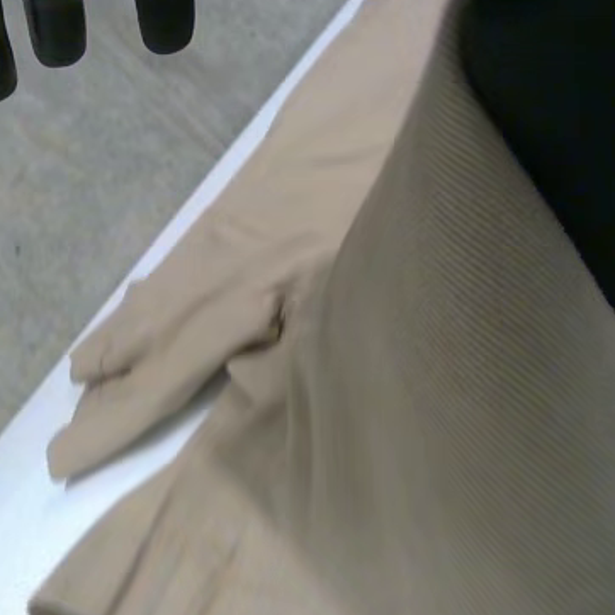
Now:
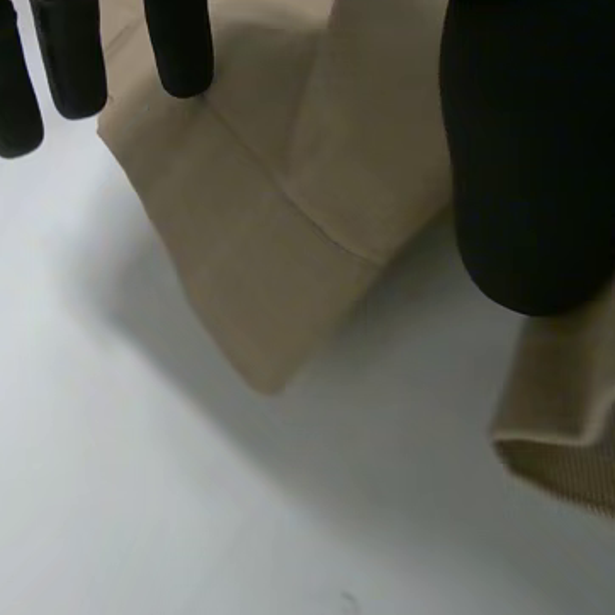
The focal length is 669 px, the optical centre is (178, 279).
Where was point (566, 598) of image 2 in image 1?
out of view
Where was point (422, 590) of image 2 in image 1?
out of view
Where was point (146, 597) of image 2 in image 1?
out of view
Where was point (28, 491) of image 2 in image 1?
out of view
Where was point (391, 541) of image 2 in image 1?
out of view
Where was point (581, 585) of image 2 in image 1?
out of view
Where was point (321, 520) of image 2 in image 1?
out of view
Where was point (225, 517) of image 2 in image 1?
out of view
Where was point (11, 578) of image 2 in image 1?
out of view
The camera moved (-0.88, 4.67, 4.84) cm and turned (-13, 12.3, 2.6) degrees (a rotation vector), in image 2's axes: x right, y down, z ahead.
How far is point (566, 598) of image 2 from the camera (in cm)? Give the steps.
In image 1: out of view, so can't triangulate
Depth ≈ 9.4 cm
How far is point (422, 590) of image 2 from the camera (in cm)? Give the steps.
In image 1: out of view, so can't triangulate
Depth ≈ 10.4 cm
